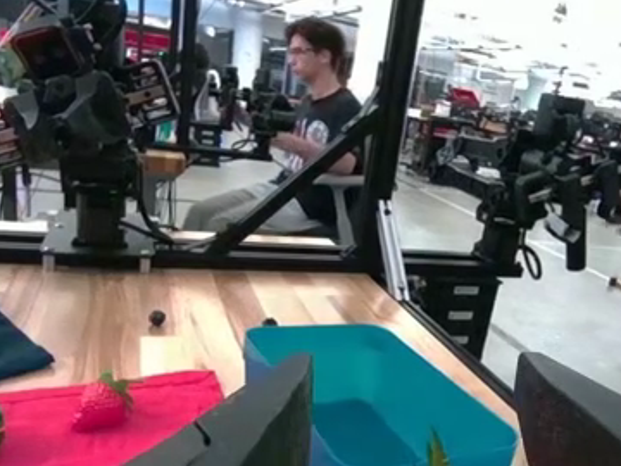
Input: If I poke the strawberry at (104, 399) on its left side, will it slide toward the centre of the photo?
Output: yes
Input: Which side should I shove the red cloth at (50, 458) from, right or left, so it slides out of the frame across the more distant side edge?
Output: left
